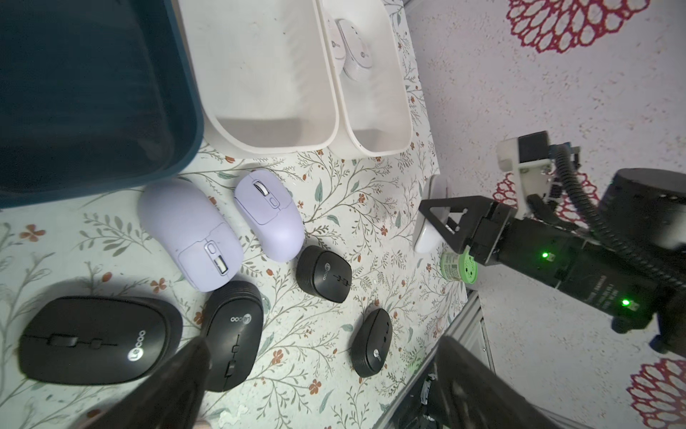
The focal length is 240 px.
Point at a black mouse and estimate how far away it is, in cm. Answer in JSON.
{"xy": [370, 347], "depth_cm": 35.0}
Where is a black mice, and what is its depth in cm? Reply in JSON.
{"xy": [91, 340], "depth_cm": 17.3}
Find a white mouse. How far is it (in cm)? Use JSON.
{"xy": [182, 219], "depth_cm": 21.4}
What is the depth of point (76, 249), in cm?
19.4
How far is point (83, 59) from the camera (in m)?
0.209
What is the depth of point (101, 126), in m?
0.212
